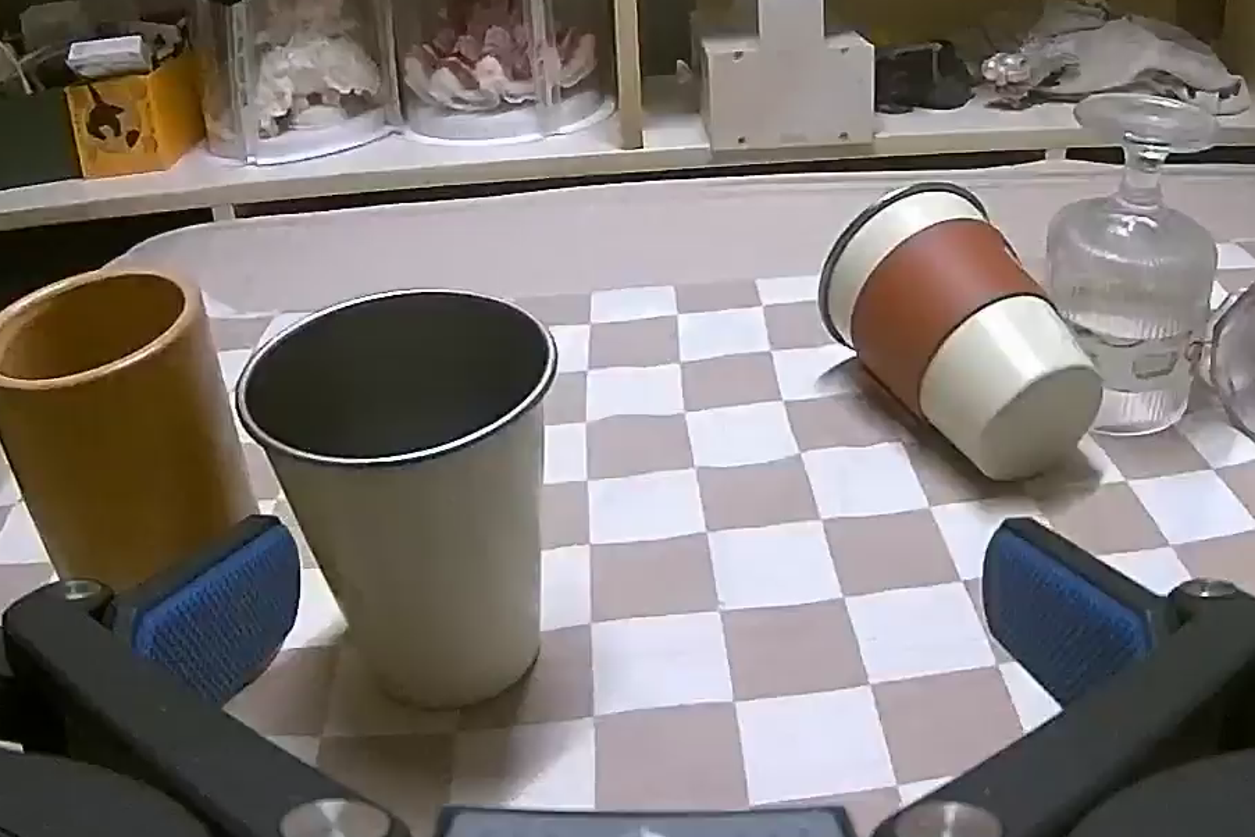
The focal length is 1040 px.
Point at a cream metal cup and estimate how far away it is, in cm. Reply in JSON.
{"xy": [409, 494], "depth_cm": 23.6}
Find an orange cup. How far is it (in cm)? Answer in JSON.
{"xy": [110, 424], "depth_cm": 23.9}
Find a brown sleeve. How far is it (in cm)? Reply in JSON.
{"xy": [936, 301], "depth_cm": 37.1}
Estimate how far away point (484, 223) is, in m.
0.718
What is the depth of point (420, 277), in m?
0.634
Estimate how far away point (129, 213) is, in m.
0.803
